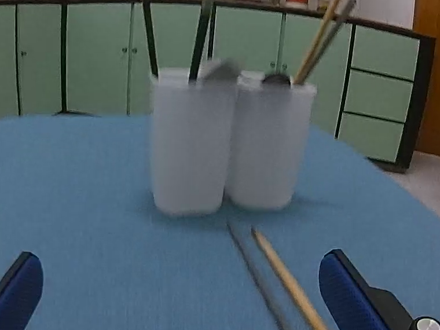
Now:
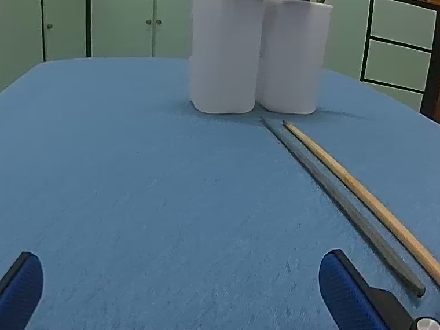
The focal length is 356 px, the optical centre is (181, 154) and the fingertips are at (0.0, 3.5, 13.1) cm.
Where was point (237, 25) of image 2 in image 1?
[204, 118]
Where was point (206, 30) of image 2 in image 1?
[166, 127]
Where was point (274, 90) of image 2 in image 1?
[245, 186]
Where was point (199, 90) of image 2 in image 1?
[161, 187]
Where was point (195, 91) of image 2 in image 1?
[158, 187]
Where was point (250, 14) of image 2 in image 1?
[220, 105]
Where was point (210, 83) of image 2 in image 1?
[174, 180]
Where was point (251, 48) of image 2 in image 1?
[220, 141]
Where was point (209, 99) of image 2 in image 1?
[171, 199]
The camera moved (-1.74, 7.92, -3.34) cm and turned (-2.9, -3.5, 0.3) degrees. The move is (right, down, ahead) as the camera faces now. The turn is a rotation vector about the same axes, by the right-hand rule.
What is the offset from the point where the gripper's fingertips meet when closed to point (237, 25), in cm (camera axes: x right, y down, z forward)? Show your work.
In image 1: (204, 118)
Lens distortion: too large to triangulate
Depth by eye ≈ 31.8 cm
Right of the camera ≈ 5.2 cm
Down from the camera ≈ -12.1 cm
Offset = (right, down, depth) − fingertips = (5.2, -12.1, 31.8) − (0.0, 3.5, 13.1) = (5.2, -15.6, 18.7) cm
Between the fingers? no
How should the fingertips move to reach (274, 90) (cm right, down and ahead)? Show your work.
In image 1: (245, 186)
Lens distortion: small
Corrected for the turn = (245, 186) rotated by (2.9, 3.5, -0.3) degrees = (268, 168)
Parallax in y = 168 − 90 = 78 px
Pixels from centre = 168 − 154 = 14 px
Depth = (focal length × move down − pixels from centre × move ahead) / parallax = (356 × 7.92 − 14 × (-3.34)) / 78 = (2819.52 − (-46.76)) / 78 = 2866.28 / 78 = 36.7 cm
Right of the camera ≈ 10.0 cm
Down from the camera ≈ -6.8 cm
Offset = (right, down, depth) − fingertips = (10.0, -6.8, 36.7) − (0.0, 3.5, 13.1) = (10.0, -10.3, 23.6) cm
Between the fingers? no
